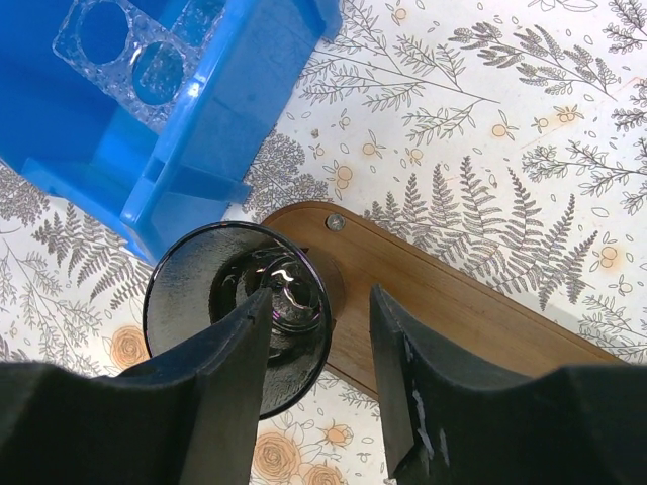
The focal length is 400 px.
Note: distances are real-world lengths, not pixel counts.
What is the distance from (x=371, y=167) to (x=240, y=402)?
0.721ft

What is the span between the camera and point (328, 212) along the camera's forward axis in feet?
0.867

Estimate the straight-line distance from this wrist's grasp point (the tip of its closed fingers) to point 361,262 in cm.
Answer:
11.4

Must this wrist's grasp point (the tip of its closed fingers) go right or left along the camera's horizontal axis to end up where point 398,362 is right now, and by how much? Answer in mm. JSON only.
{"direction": "right", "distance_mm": 18}

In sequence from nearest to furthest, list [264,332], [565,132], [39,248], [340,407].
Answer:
[264,332] → [565,132] → [340,407] → [39,248]

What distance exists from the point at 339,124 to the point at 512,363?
197 mm

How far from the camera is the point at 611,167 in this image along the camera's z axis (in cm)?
25.2

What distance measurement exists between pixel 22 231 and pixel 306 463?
316mm

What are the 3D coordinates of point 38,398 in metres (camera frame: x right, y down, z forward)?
(-0.024, 0.013, 0.033)

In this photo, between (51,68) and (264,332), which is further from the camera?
(51,68)

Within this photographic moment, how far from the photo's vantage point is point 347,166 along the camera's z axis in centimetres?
28.8

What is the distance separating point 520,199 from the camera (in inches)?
10.39

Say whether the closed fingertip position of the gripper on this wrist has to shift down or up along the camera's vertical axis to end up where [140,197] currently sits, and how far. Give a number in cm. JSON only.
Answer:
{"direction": "up", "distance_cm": 4.4}

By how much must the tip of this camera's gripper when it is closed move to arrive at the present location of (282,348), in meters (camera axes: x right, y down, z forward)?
(-0.020, 0.033, 0.055)

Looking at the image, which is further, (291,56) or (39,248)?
(39,248)

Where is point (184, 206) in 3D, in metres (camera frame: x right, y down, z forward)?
(-0.082, -0.024, 0.234)

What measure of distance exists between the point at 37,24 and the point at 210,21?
115 millimetres

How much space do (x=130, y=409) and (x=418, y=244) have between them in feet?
0.818

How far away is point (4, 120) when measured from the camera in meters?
0.253

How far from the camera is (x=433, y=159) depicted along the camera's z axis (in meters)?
0.275

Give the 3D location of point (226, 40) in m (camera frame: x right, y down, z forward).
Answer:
(-0.046, -0.097, 0.186)

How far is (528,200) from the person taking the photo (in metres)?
0.263

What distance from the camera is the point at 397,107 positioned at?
0.279 meters

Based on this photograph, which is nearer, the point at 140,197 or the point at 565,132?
the point at 140,197

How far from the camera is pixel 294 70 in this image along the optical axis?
0.278 m

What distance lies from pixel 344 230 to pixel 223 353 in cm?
18.3

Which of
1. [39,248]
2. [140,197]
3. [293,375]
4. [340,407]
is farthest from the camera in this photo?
[39,248]
